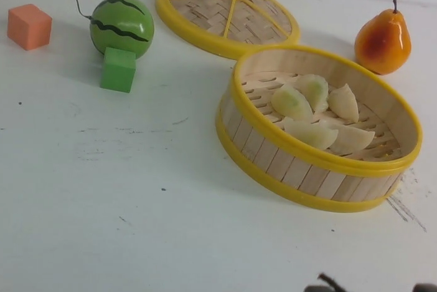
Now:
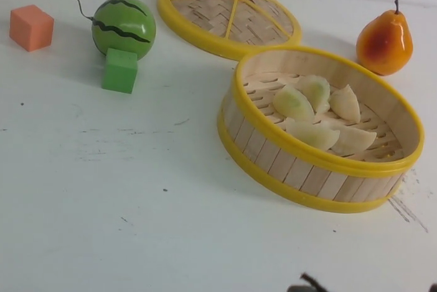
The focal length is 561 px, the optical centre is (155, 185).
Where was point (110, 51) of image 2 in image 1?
[108, 50]
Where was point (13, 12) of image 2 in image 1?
[11, 11]
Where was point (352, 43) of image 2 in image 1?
[350, 43]
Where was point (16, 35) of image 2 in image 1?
[14, 34]
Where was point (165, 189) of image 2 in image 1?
[163, 189]
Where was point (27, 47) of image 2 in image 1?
[25, 46]
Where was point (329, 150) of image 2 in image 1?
[327, 149]
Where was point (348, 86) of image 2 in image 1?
[346, 85]
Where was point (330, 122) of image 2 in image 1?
[329, 121]
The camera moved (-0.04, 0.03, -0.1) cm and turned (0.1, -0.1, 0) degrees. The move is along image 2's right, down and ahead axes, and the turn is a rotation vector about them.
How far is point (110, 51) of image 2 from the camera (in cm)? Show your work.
In image 1: (108, 50)
Lens distortion: small
With the camera's turn undone = (108, 50) rotated by (-0.1, 0.1, 0) degrees = (109, 51)
Disparity in x = 109 - 110 = -1 px, too small to triangulate
Depth by eye ≈ 64.3 cm
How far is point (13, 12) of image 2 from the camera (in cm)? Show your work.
In image 1: (11, 11)
Lens distortion: small
With the camera's turn undone = (11, 11) rotated by (-0.1, 0.1, 0) degrees = (12, 12)
Disparity in x = 12 - 13 = -1 px, too small to triangulate
Depth by eye ≈ 65.7 cm
